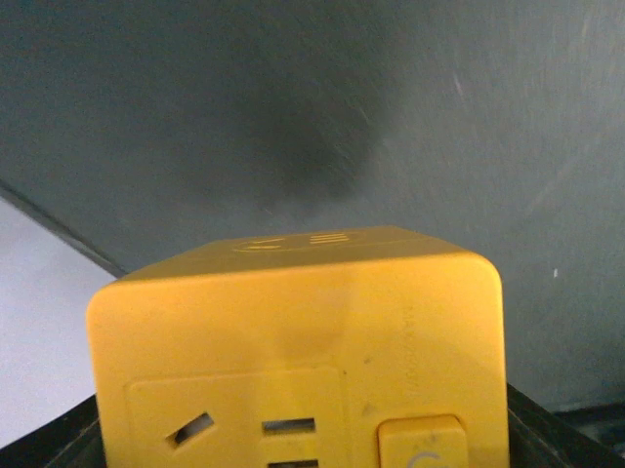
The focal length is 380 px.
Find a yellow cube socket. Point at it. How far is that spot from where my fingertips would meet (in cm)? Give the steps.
Where the fingertips would meet: at (315, 369), depth ≈ 9.6 cm
Yellow cube socket: at (339, 348), depth ≈ 5.5 cm
Ahead = object depth - fingertip depth = 5.5 - 9.6 = -4.1 cm
Right of the fingertips ≈ 0.3 cm
Down from the fingertips ≈ -1.7 cm
Straight-line distance = sqrt(ahead^2 + right^2 + down^2) = sqrt((-4.1)^2 + 0.3^2 + (-1.7)^2) = 4.4 cm
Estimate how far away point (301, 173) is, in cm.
13.5
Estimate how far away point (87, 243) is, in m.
0.167
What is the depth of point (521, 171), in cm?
13.0
